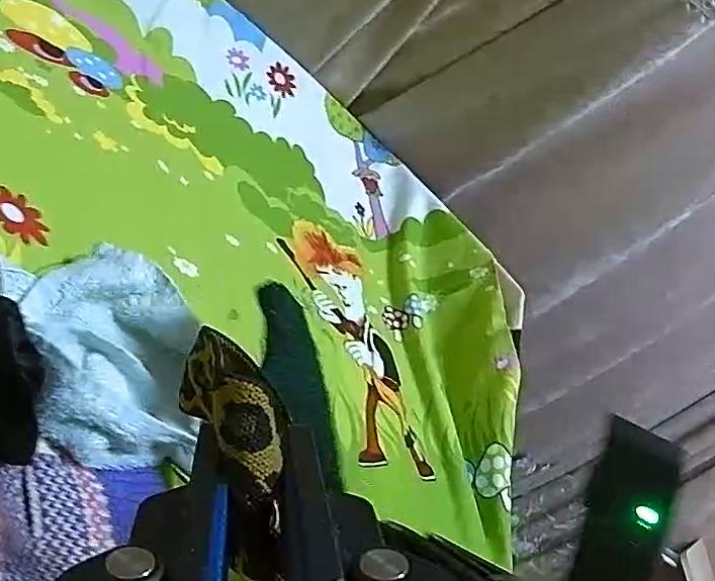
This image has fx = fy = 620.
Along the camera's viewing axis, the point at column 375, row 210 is 732 millimeters out.
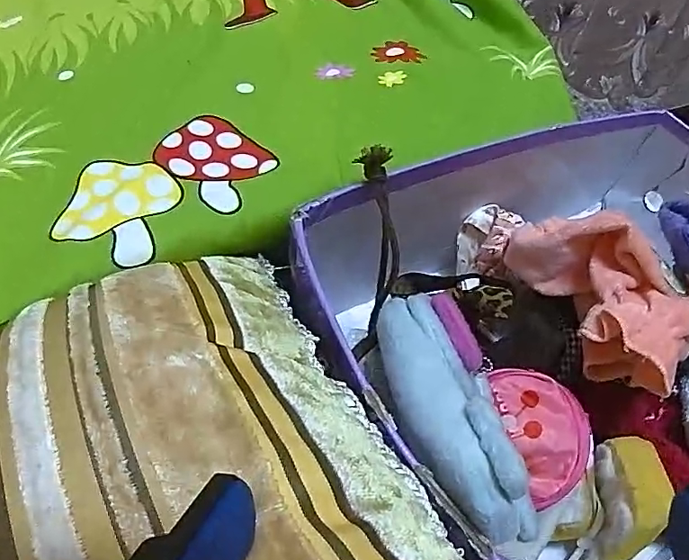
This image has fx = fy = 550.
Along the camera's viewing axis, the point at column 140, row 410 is 125 millimeters out.
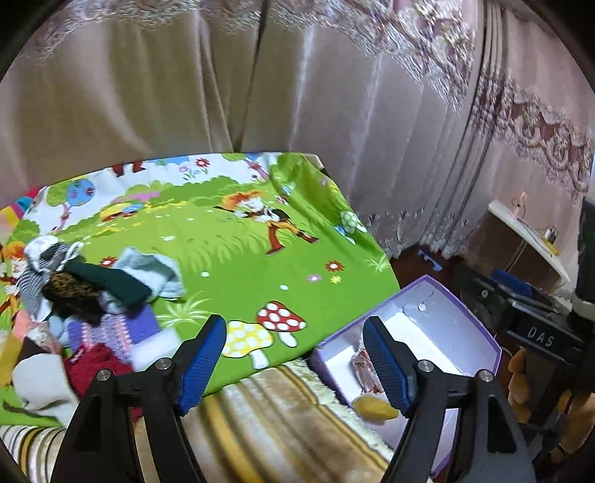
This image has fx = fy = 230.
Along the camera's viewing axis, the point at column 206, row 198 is 520 millimeters out.
